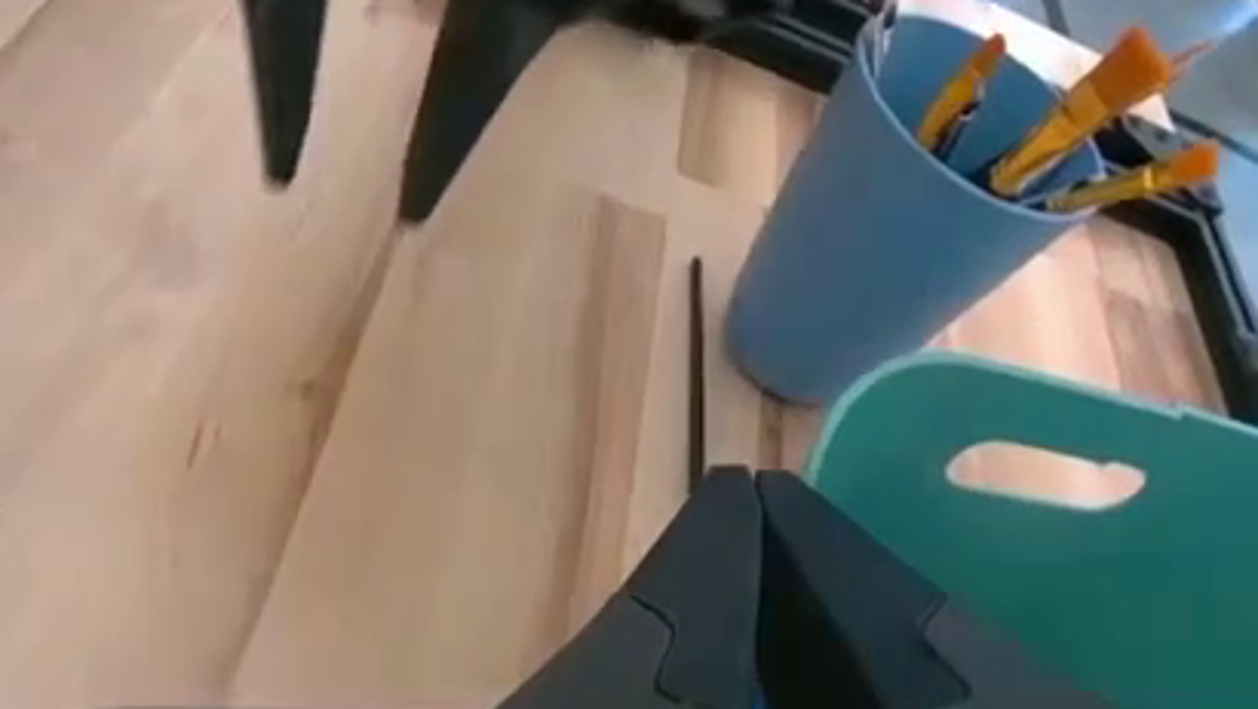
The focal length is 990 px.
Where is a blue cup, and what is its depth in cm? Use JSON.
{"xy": [894, 240], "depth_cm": 29.3}
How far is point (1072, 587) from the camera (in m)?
0.295
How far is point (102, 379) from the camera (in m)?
0.268
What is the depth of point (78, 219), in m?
0.293
